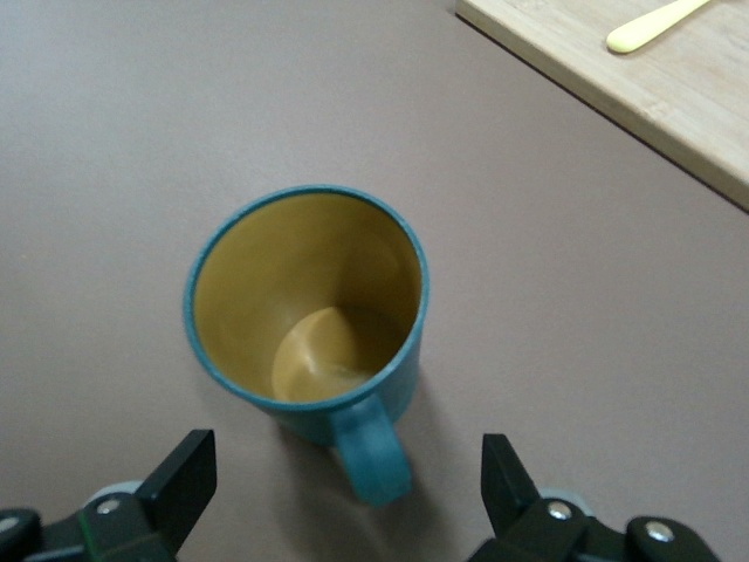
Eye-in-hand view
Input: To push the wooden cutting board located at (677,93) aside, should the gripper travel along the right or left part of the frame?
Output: right
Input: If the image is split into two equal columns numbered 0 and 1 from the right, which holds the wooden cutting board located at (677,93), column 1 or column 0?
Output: column 0
